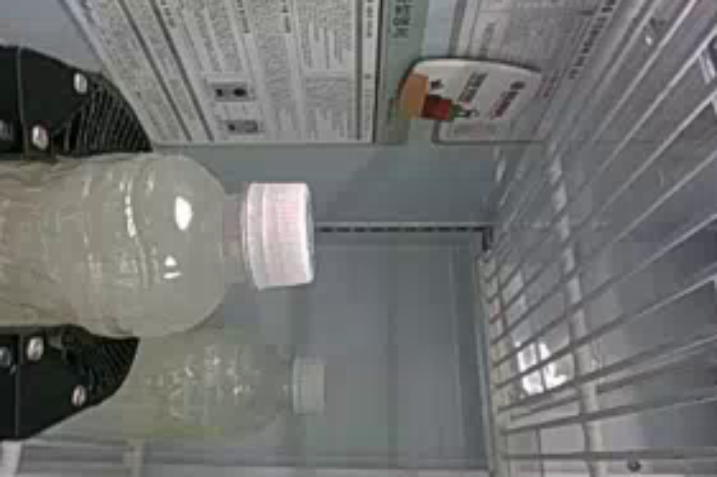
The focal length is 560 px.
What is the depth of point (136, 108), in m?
0.321
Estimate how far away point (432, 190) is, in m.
0.405
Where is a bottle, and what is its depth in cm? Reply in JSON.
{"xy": [103, 243], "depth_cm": 14.0}
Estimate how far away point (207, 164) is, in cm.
37.8
